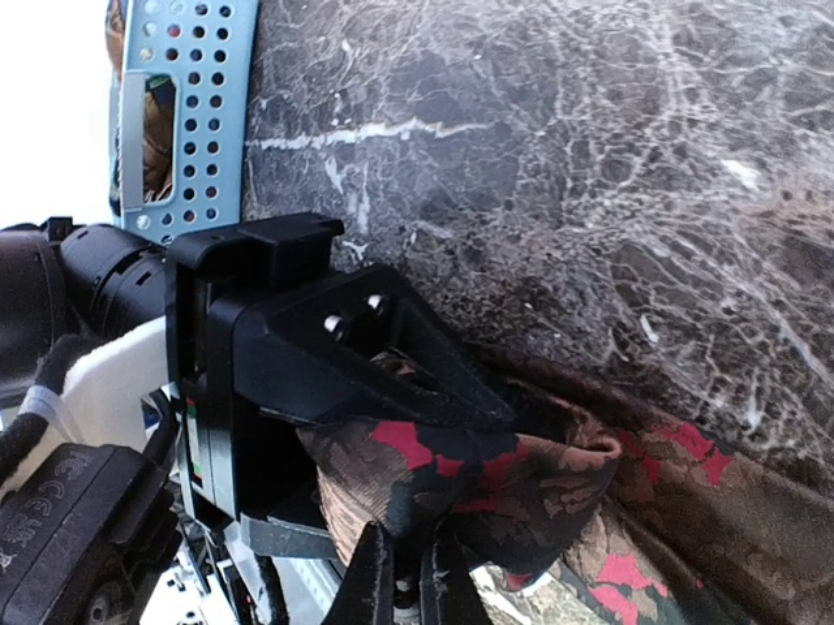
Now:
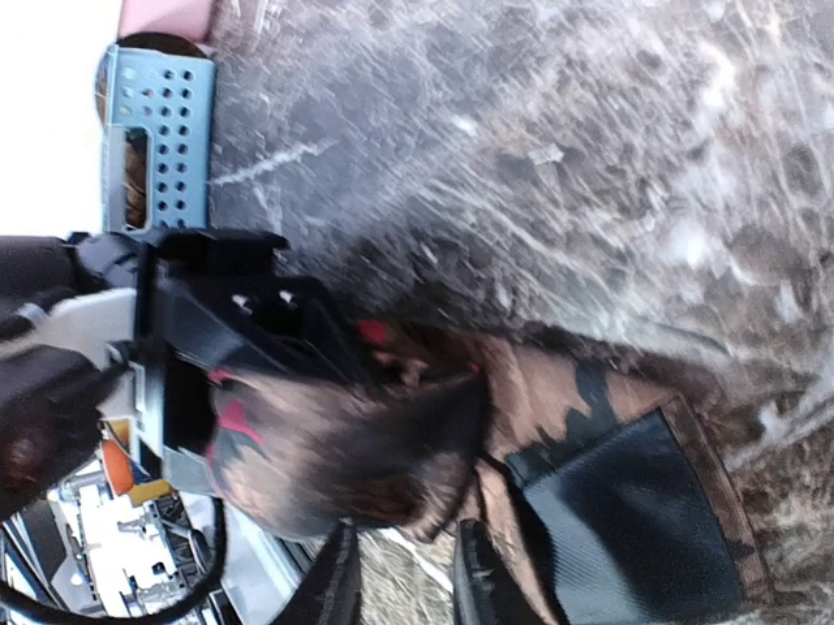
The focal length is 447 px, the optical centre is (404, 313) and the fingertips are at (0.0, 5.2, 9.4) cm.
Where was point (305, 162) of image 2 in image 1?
[418, 142]
